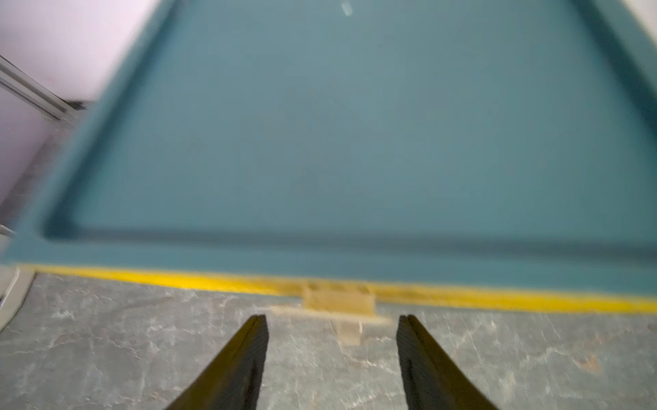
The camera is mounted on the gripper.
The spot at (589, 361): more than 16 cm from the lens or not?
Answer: yes
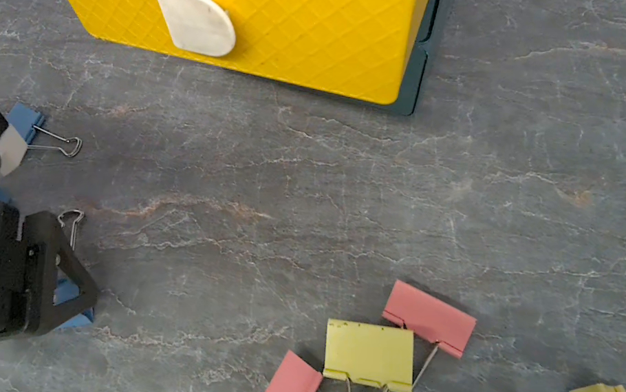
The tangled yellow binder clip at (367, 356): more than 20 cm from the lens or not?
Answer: yes
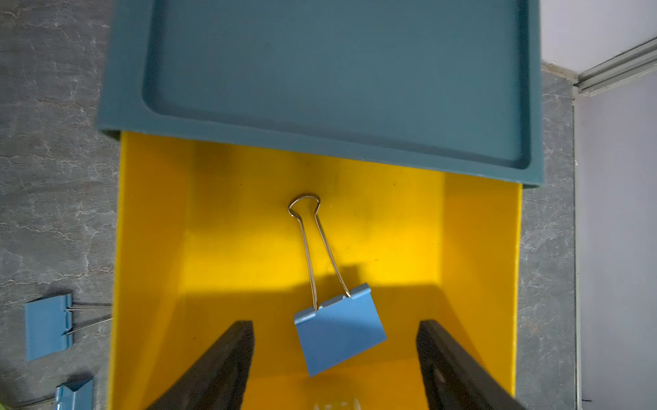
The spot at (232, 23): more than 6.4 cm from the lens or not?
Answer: yes
